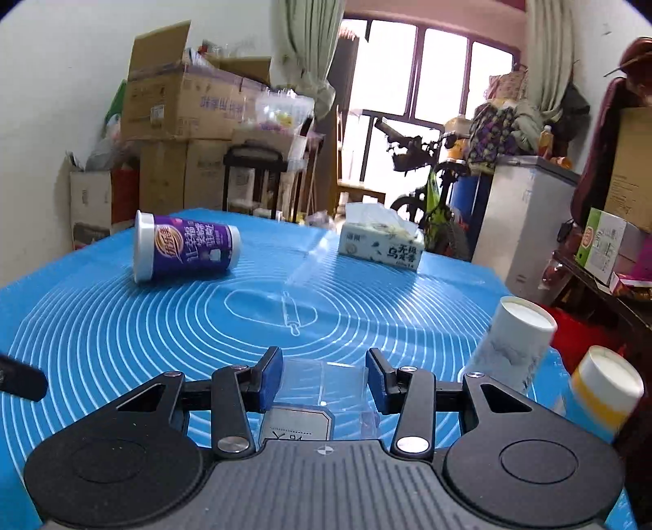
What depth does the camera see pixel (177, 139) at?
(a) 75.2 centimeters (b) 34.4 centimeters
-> a
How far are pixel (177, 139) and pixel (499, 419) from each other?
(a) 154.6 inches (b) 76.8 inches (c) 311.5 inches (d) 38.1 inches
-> d
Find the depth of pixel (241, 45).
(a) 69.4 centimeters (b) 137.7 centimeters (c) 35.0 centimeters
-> b
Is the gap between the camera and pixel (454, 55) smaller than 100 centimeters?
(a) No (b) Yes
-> a
